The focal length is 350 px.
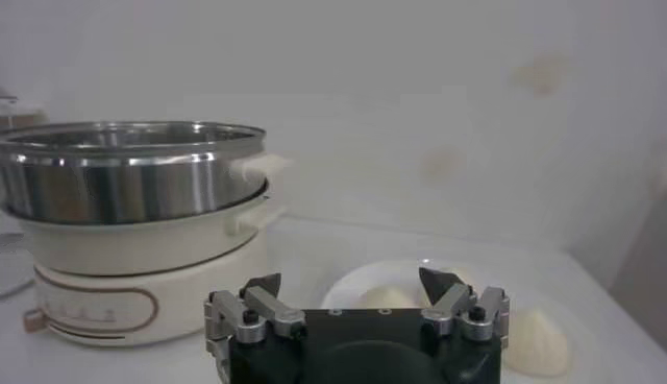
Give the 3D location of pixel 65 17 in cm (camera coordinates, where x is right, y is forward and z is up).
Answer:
(-60.8, 76.6, 39.9)

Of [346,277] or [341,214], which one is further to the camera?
[341,214]

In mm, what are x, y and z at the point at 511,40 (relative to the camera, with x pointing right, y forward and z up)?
(298, 588, 267)

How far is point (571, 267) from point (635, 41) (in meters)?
0.384

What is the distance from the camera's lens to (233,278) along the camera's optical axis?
0.410 meters

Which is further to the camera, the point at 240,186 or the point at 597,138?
the point at 597,138

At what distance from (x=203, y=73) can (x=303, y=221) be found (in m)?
0.377

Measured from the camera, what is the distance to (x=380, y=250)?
629 millimetres

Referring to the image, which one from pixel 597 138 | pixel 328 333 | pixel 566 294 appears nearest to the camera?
pixel 328 333

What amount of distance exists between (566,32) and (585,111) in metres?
0.136

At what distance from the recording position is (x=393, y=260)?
59.9 cm

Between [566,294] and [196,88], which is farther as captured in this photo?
[196,88]

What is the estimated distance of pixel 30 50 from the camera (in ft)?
2.636

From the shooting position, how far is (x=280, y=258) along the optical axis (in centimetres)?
58.9

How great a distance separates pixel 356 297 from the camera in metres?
0.468

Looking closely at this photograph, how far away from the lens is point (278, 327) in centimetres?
14.9

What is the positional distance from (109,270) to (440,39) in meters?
0.603

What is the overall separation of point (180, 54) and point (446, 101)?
0.555m

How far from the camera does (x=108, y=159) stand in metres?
0.305

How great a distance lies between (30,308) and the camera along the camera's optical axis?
0.438m

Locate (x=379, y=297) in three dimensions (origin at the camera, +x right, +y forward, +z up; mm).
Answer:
(56, 458, -135)

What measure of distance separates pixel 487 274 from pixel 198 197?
45.0 cm

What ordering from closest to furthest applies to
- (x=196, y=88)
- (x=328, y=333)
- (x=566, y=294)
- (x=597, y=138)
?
(x=328, y=333), (x=566, y=294), (x=597, y=138), (x=196, y=88)
